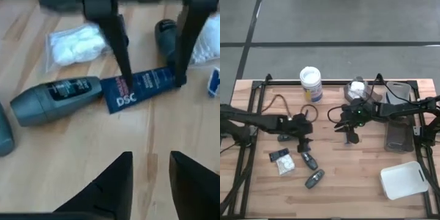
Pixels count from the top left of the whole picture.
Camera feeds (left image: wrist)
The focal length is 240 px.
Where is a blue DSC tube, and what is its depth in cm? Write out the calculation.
Position in the image: (138, 87)
Edges: (136, 73), (142, 101)
Size in pixels = √((142 − 136)² + (101 − 73)²) = 29 px
Real size ≈ 3.6 cm
Depth = focal length × real size / size in pixels = 240 × 3.6 / 29 = 29.8 cm
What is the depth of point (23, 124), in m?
0.268
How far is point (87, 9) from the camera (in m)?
0.192
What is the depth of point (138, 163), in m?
0.251
